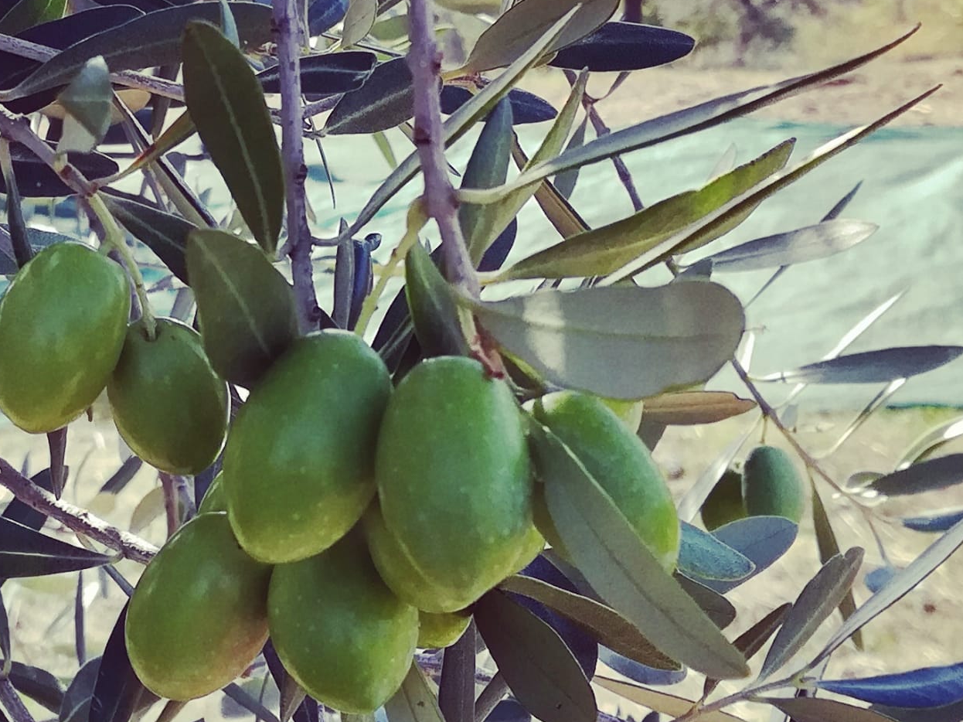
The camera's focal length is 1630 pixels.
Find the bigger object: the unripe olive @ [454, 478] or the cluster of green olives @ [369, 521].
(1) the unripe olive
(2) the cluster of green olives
(2) the cluster of green olives
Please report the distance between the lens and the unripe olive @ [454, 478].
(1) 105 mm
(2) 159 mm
(2) 159 mm
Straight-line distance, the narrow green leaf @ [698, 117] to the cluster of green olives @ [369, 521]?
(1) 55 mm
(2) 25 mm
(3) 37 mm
(1) 55 mm
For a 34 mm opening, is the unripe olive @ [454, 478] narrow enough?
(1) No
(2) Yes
(2) Yes
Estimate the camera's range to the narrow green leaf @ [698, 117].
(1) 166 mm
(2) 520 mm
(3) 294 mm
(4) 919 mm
(1) 166 mm
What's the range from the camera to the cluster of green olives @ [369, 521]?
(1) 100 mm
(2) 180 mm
(2) 180 mm
